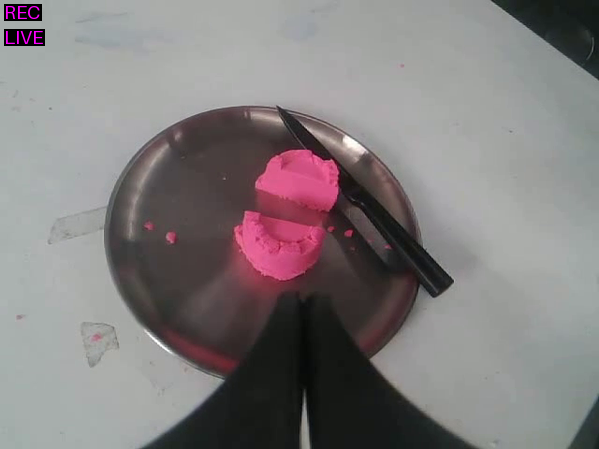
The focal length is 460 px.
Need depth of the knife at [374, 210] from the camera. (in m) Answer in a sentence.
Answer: Judging by eye, the knife at [374, 210] is 0.400 m from the camera.
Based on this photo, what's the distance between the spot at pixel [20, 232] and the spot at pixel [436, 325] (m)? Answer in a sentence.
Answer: The spot at pixel [20, 232] and the spot at pixel [436, 325] sit about 0.333 m from each other.
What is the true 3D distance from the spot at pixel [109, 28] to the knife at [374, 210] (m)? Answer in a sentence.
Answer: Going straight from the spot at pixel [109, 28] to the knife at [374, 210] covers 0.339 m.
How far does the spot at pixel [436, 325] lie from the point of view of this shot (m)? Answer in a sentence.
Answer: In camera coordinates, the spot at pixel [436, 325] has a depth of 0.380 m.
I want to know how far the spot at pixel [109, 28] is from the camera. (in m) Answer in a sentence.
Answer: The distance from the camera to the spot at pixel [109, 28] comes out to 0.490 m.
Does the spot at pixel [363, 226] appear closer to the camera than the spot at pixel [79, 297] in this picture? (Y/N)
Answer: N
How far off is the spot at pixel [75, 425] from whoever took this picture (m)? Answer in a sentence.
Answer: The range from the camera to the spot at pixel [75, 425] is 0.287 m.
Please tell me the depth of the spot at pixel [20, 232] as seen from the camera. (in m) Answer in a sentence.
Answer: Seen from the camera, the spot at pixel [20, 232] lies at a depth of 0.349 m.
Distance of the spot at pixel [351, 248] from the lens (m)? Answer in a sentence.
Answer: The camera sees the spot at pixel [351, 248] at a depth of 0.401 m.
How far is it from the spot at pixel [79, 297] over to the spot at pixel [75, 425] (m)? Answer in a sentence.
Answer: Measured point to point, the spot at pixel [79, 297] and the spot at pixel [75, 425] are 0.084 m apart.
